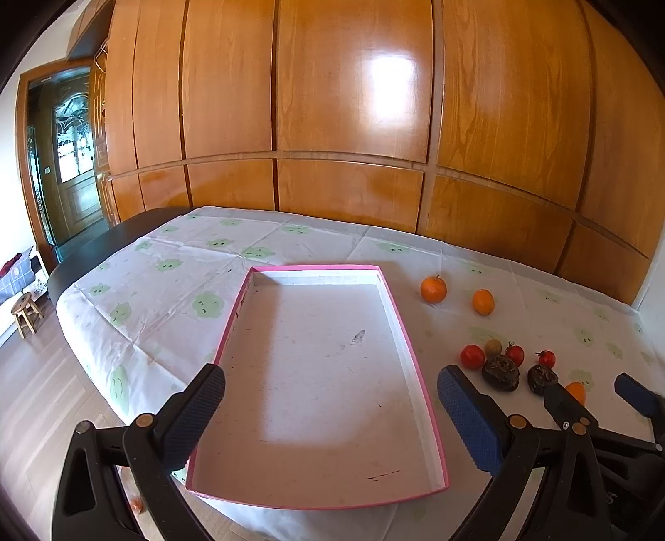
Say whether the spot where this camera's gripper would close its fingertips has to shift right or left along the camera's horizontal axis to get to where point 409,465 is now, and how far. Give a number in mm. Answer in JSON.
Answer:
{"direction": "right", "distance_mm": 66}

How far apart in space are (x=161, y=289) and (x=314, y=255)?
279 millimetres

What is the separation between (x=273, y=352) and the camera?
268mm

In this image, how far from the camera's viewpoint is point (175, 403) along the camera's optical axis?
0.233 ft

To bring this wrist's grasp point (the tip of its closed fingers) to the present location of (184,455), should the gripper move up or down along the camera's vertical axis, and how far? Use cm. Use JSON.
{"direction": "down", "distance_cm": 2.2}

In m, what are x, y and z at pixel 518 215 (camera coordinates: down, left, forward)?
(-0.168, -0.423, 0.441)

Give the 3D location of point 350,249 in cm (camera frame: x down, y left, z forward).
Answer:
(-7.6, -3.7, 47.5)

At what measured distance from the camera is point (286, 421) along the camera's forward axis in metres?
0.20

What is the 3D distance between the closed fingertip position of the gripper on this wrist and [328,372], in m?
0.13

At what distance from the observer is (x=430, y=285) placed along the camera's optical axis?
34.9 centimetres

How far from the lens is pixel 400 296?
0.36 metres

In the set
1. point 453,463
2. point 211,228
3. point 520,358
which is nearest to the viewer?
point 453,463

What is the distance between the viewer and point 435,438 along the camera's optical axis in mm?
161

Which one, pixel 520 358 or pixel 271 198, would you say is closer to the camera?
pixel 520 358

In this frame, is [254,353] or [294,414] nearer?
[294,414]

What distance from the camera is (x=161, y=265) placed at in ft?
1.40

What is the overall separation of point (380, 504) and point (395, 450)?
5.2 cm

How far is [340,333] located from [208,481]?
8.38 inches

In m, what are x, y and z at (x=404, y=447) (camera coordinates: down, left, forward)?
(0.134, -0.064, 0.182)

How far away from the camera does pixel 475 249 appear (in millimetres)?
529

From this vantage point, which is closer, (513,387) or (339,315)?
(513,387)

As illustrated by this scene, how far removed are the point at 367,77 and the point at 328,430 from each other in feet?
2.04

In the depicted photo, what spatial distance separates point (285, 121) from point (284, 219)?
257mm

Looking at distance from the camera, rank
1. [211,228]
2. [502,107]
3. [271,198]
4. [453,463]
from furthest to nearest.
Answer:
[271,198] > [211,228] > [502,107] > [453,463]

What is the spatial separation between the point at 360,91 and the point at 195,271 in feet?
1.65

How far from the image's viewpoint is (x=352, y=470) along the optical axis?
0.17 meters

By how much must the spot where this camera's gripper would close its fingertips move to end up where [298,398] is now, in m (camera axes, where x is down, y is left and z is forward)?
(0.067, 0.030, 0.093)
